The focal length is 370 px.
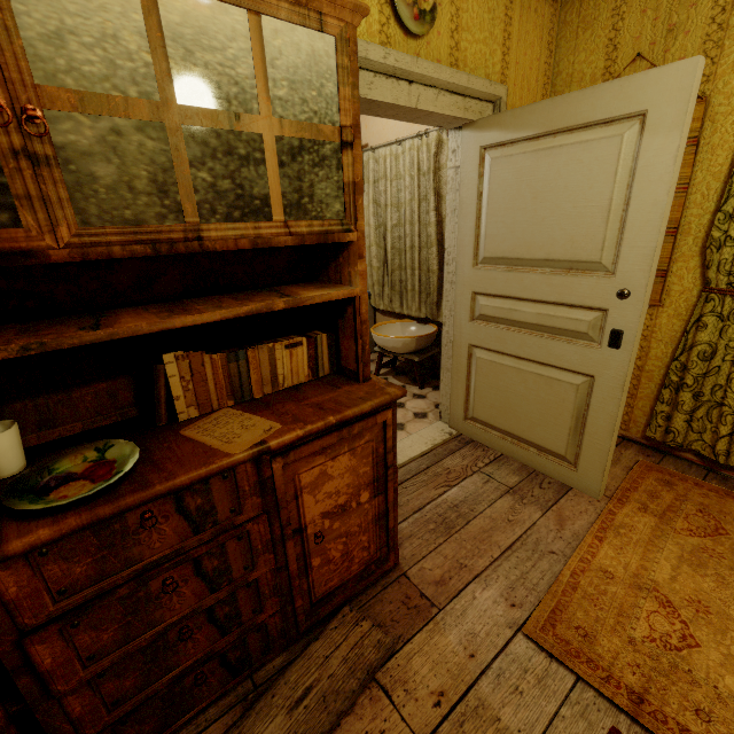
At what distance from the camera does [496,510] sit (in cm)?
213

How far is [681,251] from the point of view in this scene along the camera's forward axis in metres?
2.22

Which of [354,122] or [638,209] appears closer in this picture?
[354,122]

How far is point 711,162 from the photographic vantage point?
6.66 feet

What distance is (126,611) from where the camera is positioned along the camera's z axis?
1.02 metres

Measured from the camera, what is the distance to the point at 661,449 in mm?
2576

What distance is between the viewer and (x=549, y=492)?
2.25 m

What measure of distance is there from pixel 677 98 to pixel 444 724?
2.49 meters

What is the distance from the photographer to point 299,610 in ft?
4.75

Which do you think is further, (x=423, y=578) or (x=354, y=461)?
(x=423, y=578)

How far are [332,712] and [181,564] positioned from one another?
2.44 feet

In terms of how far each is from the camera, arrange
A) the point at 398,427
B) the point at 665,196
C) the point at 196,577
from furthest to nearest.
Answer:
the point at 398,427 > the point at 665,196 > the point at 196,577

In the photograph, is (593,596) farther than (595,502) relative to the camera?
No

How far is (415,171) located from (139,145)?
309cm

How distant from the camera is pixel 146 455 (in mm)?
1104

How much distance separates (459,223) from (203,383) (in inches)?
74.6

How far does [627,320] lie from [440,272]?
198 cm

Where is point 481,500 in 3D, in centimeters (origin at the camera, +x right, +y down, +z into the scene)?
(69, 81, 221)

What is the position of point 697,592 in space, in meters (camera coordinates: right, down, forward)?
(1.45, 0.99, 1.61)

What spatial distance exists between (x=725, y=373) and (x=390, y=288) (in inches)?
112

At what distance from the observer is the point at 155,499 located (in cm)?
97

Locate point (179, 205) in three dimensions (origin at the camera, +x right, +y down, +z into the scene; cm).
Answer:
(-50, -43, 98)

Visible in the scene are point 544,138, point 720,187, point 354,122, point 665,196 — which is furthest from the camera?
point 720,187
